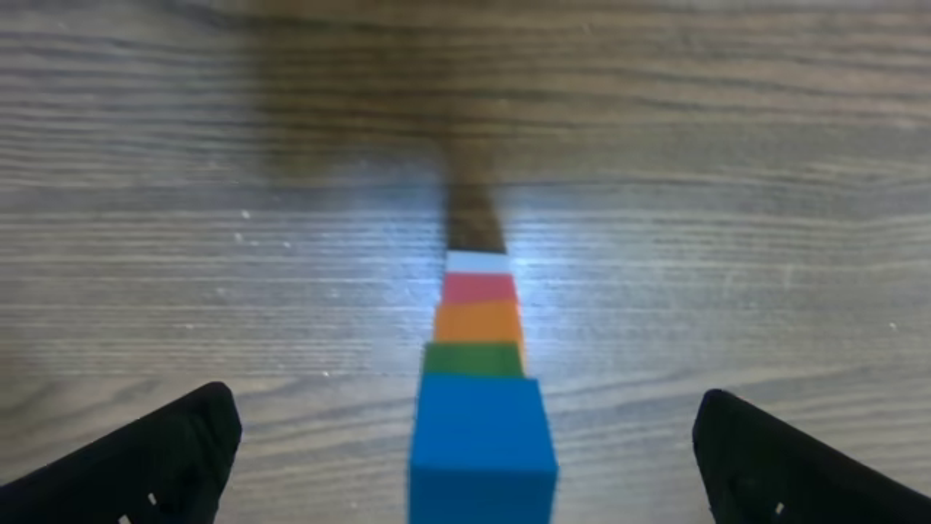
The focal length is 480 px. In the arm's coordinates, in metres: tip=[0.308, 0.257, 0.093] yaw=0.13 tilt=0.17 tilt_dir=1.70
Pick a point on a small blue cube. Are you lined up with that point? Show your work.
Small blue cube: pixel (486, 409)
Going straight down, the gripper lands at: (465, 392)
Gap right in the image ≈ 0.004 m
Gap up in the image ≈ 0.000 m
Image right, in the arm's axes = (cos(yaw), sin(yaw)) = (cos(0.13), sin(0.13)) = (0.992, 0.130)
Image up, in the arm's axes = (-sin(yaw), cos(yaw)) = (-0.130, 0.992)
Move = gap right * image right + gap up * image up = 0.004 * (0.992, 0.130) + 0.000 * (-0.130, 0.992) = (0.004, 0.001) m
Target = tip + move = (0.308, 0.257) + (0.004, 0.001) = (0.312, 0.258) m
Length of the move = sqrt(0.004^2 + 0.001^2) = 0.004 m
Lined up (within 0.02 m)? 0.004 < 0.02, so yes
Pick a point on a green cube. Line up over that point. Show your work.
Green cube: pixel (486, 358)
Going straight down, the gripper lands at: (465, 392)
Gap right in the image ≈ 0.005 m
Gap up in the image ≈ 0.001 m
Image right, in the arm's axes = (cos(yaw), sin(yaw)) = (cos(0.13), sin(0.13)) = (0.992, 0.130)
Image up, in the arm's axes = (-sin(yaw), cos(yaw)) = (-0.130, 0.992)
Move = gap right * image right + gap up * image up = 0.005 * (0.992, 0.130) + 0.001 * (-0.130, 0.992) = (0.005, 0.002) m
Target = tip + move = (0.308, 0.257) + (0.005, 0.002) = (0.313, 0.259) m
Length of the move = sqrt(0.005^2 + 0.002^2) = 0.005 m
Lined up already (within 0.02 m)? 0.005 < 0.02, so yes
